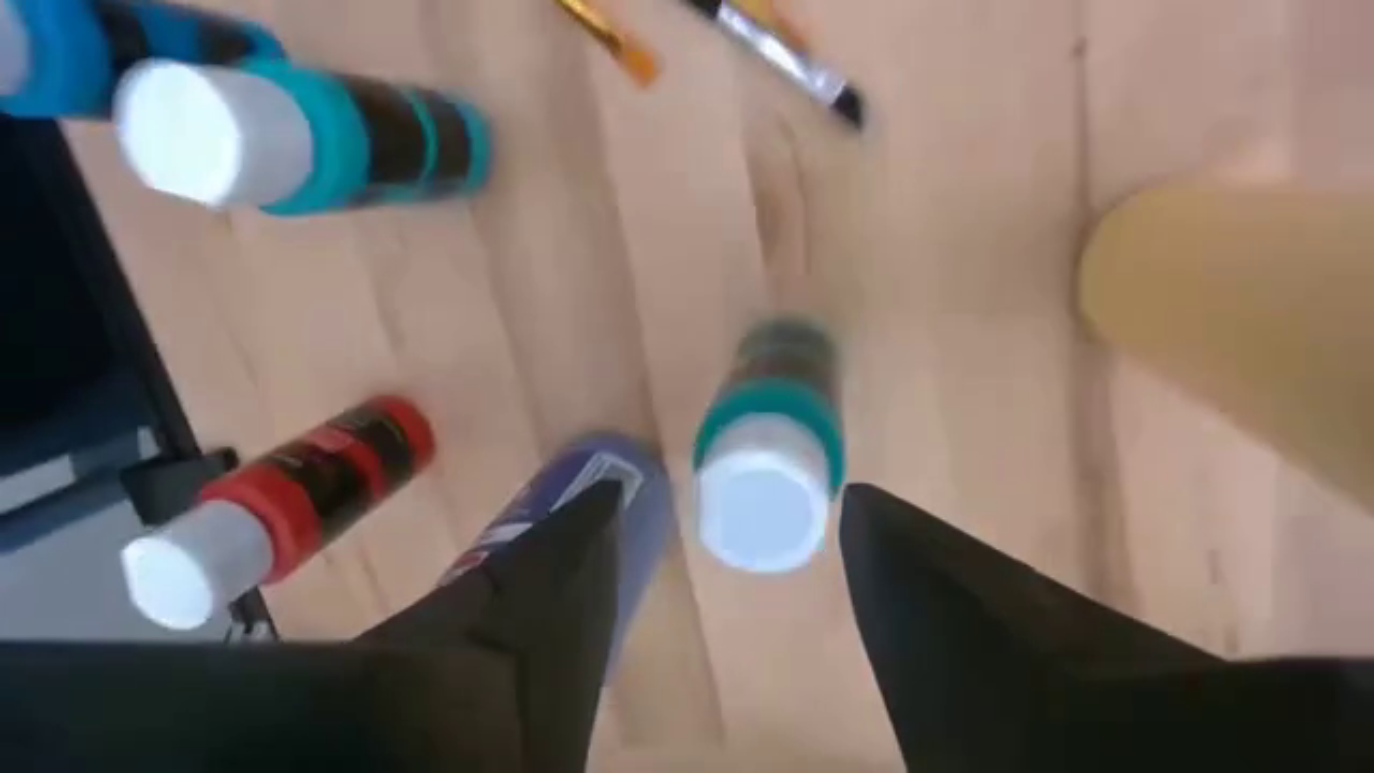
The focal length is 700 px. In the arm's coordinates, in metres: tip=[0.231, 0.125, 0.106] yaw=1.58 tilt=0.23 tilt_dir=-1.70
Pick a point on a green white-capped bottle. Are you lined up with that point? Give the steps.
Green white-capped bottle: at (765, 439)
Going straight down, the gripper lands at: (769, 445)
Gap right in the image ≈ -0.001 m
Gap up in the image ≈ 0.000 m
Image right, in the arm's axes = (cos(yaw), sin(yaw)) = (cos(1.58), sin(1.58)) = (-0.009, 1.000)
Image up, in the arm's axes = (-sin(yaw), cos(yaw)) = (-1.000, -0.009)
Move = gap right · image right + gap up · image up = -0.001 · (-0.009, 1.000) + 0.000 · (-1.000, -0.009) = (0.000, -0.001) m
Goal = tip + move = (0.231, 0.125) + (0.000, -0.001) = (0.231, 0.124) m
Distance to move = √(0.000² + (-0.001)²) = 0.001 m
Lined up (within 0.02 m)? 0.001 < 0.02, so yes
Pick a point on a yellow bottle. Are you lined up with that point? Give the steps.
Yellow bottle: at (1224, 301)
Going straight down, the gripper lands at: (769, 445)
Gap right in the image ≈ 0.083 m
Gap up in the image ≈ 0.026 m
Image right, in the arm's axes = (cos(yaw), sin(yaw)) = (cos(1.58), sin(1.58)) = (-0.009, 1.000)
Image up, in the arm's axes = (-sin(yaw), cos(yaw)) = (-1.000, -0.009)
Move = gap right · image right + gap up · image up = 0.083 · (-0.009, 1.000) + 0.026 · (-1.000, -0.009) = (-0.027, 0.083) m
Goal = tip + move = (0.231, 0.125) + (-0.027, 0.083) = (0.204, 0.208) m
Distance to move = √((-0.027)² + 0.083²) = 0.087 m
Lined up (within 0.02 m)? 0.087 ≥ 0.02, so no
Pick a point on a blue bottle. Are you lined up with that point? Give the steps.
Blue bottle: at (645, 524)
Going straight down, the gripper lands at: (769, 445)
Gap right in the image ≈ -0.043 m
Gap up in the image ≈ -0.057 m
Image right, in the arm's axes = (cos(yaw), sin(yaw)) = (cos(1.58), sin(1.58)) = (-0.009, 1.000)
Image up, in the arm's axes = (-sin(yaw), cos(yaw)) = (-1.000, -0.009)
Move = gap right · image right + gap up · image up = -0.043 · (-0.009, 1.000) + (-0.057) · (-1.000, -0.009) = (0.057, -0.042) m
Goal = tip + move = (0.231, 0.125) + (0.057, -0.042) = (0.288, 0.083) m
Distance to move = √(0.057² + (-0.042)²) = 0.071 m
Lined up (within 0.02 m)? 0.071 ≥ 0.02, so no
